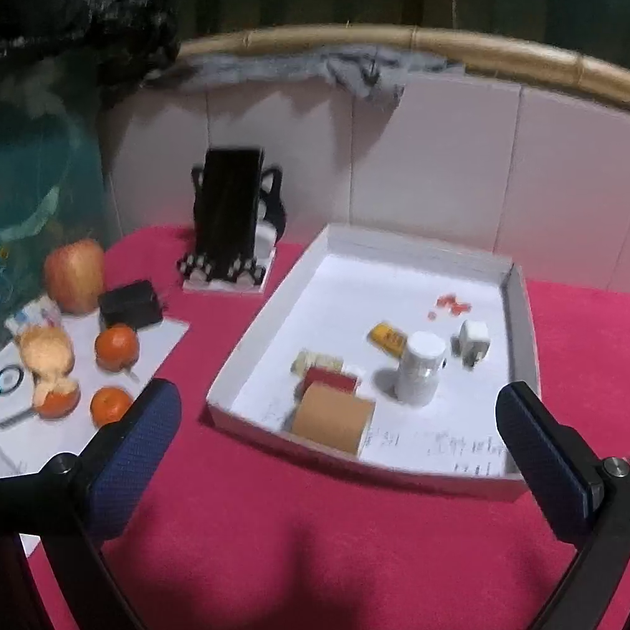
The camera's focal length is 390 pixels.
> Answer false or true: the apple is to the left of the cardboard tape roll.
True
> Would the white charger plug get closer to the centre if the camera's view shifted right?
Yes
> With pixel rows counted downward from the top edge, which has the larger row number, the cardboard tape roll or the black adapter?
The cardboard tape roll
> A bar sliding in from the left side of the image would reach which one last, the white bottle at 420,366 or the black adapter?
The white bottle
> From the middle of the image, which direction, right or left, should a sideways sweep go so that it meets the apple on its way to the border?
Left
> Which has less clearance from the photo's bottom edge, the cardboard tape roll or the apple?
The cardboard tape roll
